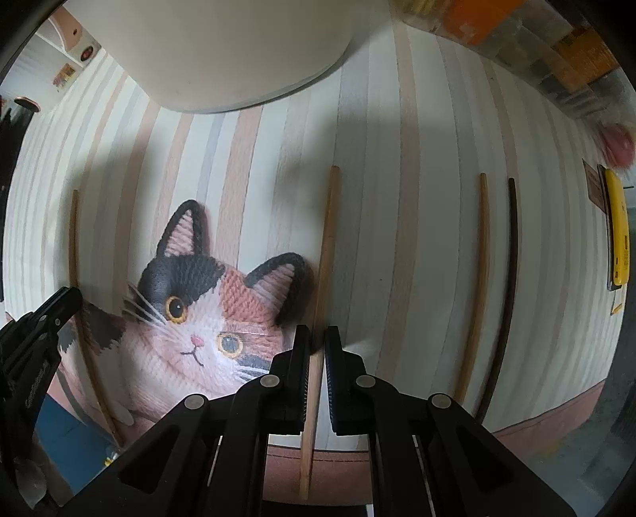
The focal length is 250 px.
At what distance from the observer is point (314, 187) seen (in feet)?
0.408

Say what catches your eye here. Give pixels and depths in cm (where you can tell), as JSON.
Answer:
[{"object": "dark chopstick", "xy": [512, 259], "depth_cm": 12.3}, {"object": "container", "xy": [239, 48]}, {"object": "tan chopstick", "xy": [480, 259], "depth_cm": 12.5}]

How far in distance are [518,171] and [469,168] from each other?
4.8cm

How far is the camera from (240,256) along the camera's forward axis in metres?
0.126

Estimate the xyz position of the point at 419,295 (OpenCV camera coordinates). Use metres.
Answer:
(0.055, 0.013, 0.126)

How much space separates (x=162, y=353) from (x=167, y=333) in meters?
0.016

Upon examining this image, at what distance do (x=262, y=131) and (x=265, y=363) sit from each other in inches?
5.22

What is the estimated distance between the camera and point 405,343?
0.127 metres

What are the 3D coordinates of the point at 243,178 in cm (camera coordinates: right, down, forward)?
(-4.2, -5.1, 12.4)

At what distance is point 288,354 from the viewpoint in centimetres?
9.6

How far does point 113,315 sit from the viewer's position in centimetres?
12.4

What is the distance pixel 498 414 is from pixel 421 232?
0.515 ft

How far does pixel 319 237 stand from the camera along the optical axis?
0.126 m

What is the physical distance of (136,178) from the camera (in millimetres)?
121

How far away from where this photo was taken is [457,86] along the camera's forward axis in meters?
0.116
